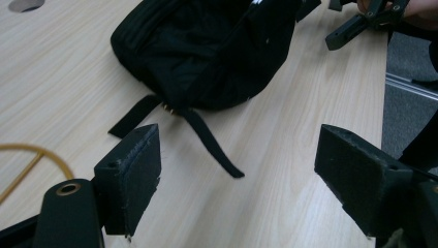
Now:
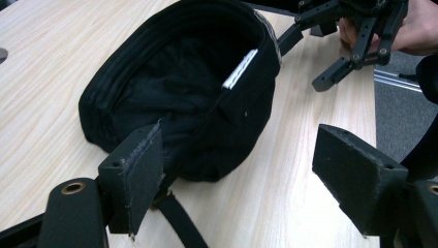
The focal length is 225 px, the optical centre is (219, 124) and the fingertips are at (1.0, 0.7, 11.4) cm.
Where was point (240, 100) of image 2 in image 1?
[264, 20]
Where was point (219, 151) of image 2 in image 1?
[241, 71]
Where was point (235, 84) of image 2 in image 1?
[261, 1]
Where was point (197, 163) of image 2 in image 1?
[220, 80]
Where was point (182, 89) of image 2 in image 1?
[203, 40]
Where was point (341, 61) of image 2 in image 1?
[355, 18]
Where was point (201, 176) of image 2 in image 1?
[221, 100]
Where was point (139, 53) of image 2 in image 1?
[168, 2]
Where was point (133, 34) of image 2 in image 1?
out of view
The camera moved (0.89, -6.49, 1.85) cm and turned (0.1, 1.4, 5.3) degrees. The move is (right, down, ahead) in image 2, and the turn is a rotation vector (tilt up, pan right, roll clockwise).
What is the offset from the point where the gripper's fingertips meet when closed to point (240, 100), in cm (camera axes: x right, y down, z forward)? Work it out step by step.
In image 1: (264, 20)
Lens distortion: small
Corrected for the turn = (264, 20) rotated by (-0.1, -1.4, -5.3) degrees = (249, 17)
Parallax in y = 17 - 100 = -83 px
Pixels from centre = 17 - 124 = -107 px
Depth = (focal length × move down - pixels from centre × move ahead) / parallax = (225 × (-6.49) - (-107) × 1.85) / (-83) = (-1460.25 - (-197.95)) / (-83) = -1262.3 / (-83) = 15.2 cm
Right of the camera = (x - centre x) × depth / focal length = (240 - 219) × 15.2 / 225 = 1.4 cm
Down from the camera = (y - centre y) × depth / focal length = (100 - 124) × 15.2 / 225 = -1.6 cm
From the fingertips = (right, down, depth) - fingertips = (1.4, -1.6, 15.2) - (1.0, 0.7, 11.4) = (0.4, -2.3, 3.8) cm
Is that point where the fingertips would close? no
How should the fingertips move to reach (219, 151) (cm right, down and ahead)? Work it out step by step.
In image 1: (241, 71)
Lens distortion: small
Corrected for the turn = (241, 71) rotated by (-0.1, -1.4, -5.3) degrees = (231, 70)
Parallax in y = 70 - 151 = -81 px
Pixels from centre = 70 - 124 = -54 px
Depth = (focal length × move down - pixels from centre × move ahead) / parallax = (225 × (-6.49) - (-54) × 1.85) / (-81) = (-1460.25 - (-99.9)) / (-81) = -1360.35 / (-81) = 16.8 cm
Right of the camera = (x - centre x) × depth / focal length = (219 - 219) × 16.8 / 225 = 0.0 cm
Down from the camera = (y - centre y) × depth / focal length = (151 - 124) × 16.8 / 225 = 2.0 cm
From the fingertips = (right, down, depth) - fingertips = (0.0, 2.0, 16.8) - (1.0, 0.7, 11.4) = (-1.0, 1.3, 5.4) cm
Is that point where the fingertips would close? no
